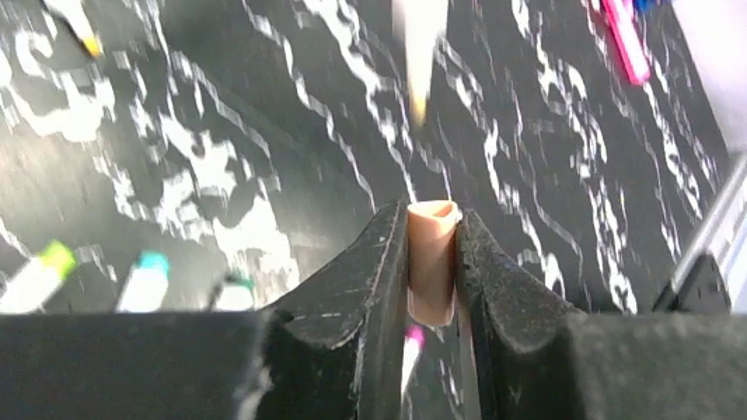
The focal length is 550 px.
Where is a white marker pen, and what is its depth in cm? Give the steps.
Position in the image: (145, 289)
Endpoints: (127, 278), (166, 293)
Span in pixels = sqrt((166 - 127)^2 + (293 - 278)^2) = 42 px
True span: about 1.5 cm
Distance = focal length * true span / span in pixels = 550 * 1.5 / 42 = 19.6 cm
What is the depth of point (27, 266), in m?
0.19
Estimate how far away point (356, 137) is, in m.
0.29
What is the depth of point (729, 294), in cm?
54.0
